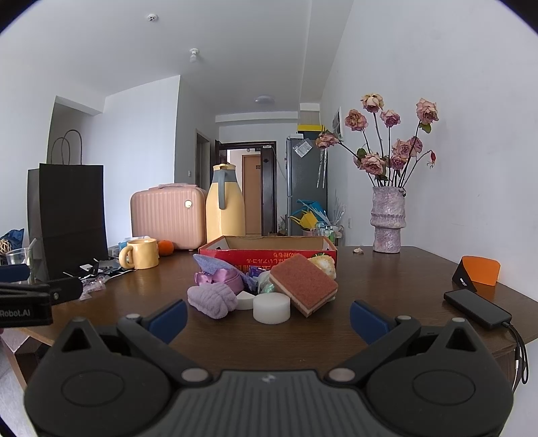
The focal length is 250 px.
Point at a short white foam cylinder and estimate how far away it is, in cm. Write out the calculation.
Position in the image: (271, 307)
Endpoints: (253, 308), (290, 308)
Size in the image = 290 - 253 = 37 px
Real size: about 5.7 cm
Depth = focal length * real size / size in the image = 250 * 5.7 / 37 = 38.5 cm
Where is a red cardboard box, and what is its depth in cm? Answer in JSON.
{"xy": [264, 252], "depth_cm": 58.2}
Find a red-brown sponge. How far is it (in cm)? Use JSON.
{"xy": [296, 276], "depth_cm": 41.1}
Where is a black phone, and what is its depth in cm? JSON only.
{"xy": [464, 304], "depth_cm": 34.1}
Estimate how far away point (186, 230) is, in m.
0.885
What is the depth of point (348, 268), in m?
0.674
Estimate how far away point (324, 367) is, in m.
0.259
